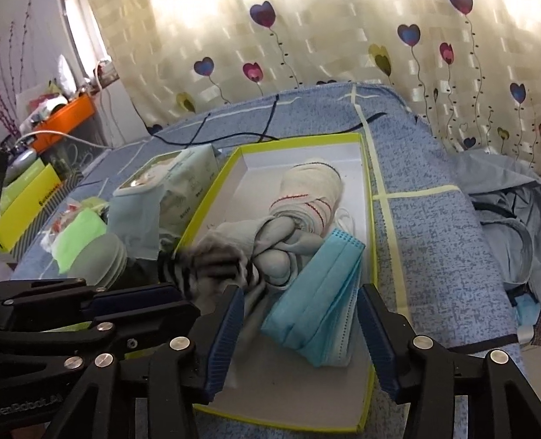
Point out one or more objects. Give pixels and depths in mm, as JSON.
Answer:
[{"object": "folded light-blue face masks", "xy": [321, 296], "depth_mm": 145}, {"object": "cream sock roll", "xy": [308, 186], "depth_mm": 209}]

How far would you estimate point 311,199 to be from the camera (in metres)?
0.200

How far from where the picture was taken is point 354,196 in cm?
25.0

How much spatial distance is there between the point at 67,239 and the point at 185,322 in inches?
11.20

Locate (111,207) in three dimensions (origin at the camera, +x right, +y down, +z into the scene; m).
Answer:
(-0.169, -0.012, 0.251)

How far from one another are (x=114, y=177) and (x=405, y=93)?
0.634 m

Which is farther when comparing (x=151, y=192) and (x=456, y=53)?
(x=456, y=53)

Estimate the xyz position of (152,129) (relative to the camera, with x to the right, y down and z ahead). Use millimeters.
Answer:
(-338, -252, 681)

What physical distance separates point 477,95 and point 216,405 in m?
0.719

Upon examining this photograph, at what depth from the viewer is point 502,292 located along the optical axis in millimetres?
132

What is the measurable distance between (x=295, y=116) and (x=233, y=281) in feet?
1.170

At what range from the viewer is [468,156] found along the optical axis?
488 millimetres

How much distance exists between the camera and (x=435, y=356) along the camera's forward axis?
2.41 inches

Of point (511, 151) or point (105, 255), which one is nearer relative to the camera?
point (105, 255)

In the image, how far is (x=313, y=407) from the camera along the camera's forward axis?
12.6cm

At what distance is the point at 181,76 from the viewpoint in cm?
55.0

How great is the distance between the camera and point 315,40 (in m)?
0.449

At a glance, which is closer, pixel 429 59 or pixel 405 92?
pixel 429 59
